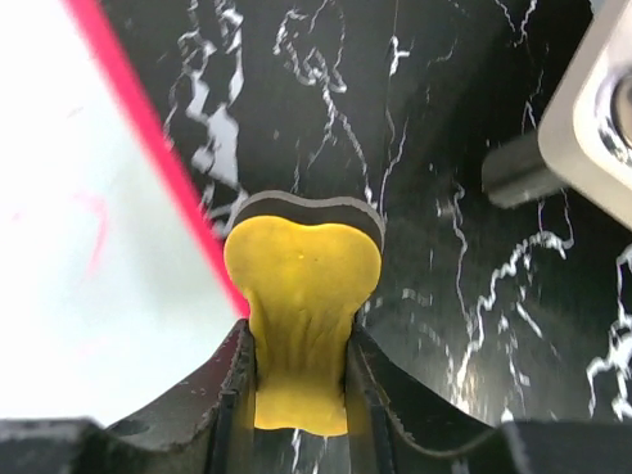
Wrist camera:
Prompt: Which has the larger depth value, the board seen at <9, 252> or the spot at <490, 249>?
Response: spot at <490, 249>

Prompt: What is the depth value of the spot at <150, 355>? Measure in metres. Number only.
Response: 0.191

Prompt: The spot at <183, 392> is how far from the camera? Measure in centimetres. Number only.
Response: 9.3

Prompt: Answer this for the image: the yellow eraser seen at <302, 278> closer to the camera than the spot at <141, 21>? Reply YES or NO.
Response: YES.

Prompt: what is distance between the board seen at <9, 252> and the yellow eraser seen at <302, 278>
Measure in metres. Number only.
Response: 0.131

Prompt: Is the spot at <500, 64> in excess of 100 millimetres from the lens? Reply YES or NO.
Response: YES.

